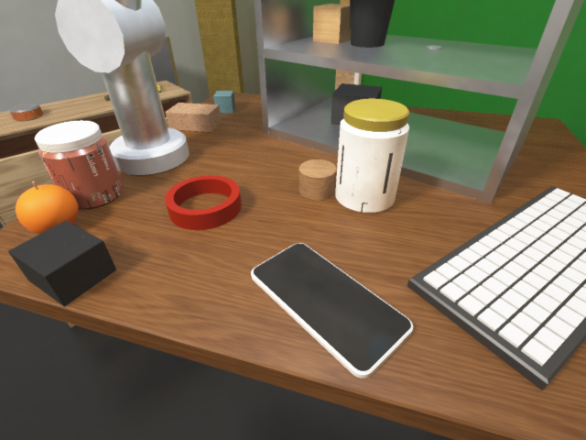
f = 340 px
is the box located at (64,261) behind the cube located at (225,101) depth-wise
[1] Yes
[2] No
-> [2] No
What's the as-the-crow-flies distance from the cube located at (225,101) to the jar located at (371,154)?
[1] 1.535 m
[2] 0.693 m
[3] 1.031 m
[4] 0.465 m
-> [4] 0.465 m
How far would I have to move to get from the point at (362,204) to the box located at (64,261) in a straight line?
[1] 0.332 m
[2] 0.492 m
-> [1] 0.332 m
